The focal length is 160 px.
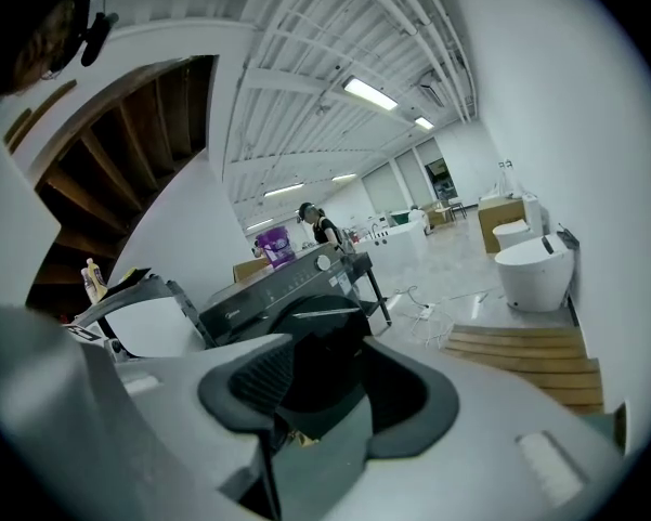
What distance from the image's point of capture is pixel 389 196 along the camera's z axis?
479.6cm

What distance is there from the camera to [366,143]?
12.049ft

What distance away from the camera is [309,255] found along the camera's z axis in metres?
0.646

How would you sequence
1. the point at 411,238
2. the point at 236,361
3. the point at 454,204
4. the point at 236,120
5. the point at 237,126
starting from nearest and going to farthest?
the point at 236,361 → the point at 236,120 → the point at 237,126 → the point at 411,238 → the point at 454,204

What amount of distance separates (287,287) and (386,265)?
9.951 ft

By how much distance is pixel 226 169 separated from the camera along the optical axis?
2333mm

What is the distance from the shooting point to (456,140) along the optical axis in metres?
3.096

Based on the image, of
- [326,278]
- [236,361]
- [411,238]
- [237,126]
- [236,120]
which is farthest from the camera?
[411,238]

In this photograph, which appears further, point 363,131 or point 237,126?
point 363,131

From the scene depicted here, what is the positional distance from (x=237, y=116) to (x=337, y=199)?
403.1 cm

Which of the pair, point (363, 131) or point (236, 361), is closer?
point (236, 361)

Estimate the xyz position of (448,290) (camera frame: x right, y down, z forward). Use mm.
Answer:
(1421, 359, 1603)

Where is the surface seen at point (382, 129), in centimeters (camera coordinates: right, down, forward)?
(134.5, -307.9, 307.9)

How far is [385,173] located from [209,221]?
197.55 inches

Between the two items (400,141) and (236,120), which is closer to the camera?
(236,120)

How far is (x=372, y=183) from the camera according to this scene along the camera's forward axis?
498.3 cm

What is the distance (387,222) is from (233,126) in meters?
4.448

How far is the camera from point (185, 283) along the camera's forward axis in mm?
1361

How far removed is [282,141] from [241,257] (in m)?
2.097

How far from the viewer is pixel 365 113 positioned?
90.64 inches

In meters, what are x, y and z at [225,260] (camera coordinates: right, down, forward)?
(-1.119, 0.005, 1.675)

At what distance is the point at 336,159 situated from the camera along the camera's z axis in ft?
12.659

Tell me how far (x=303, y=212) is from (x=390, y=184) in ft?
13.522
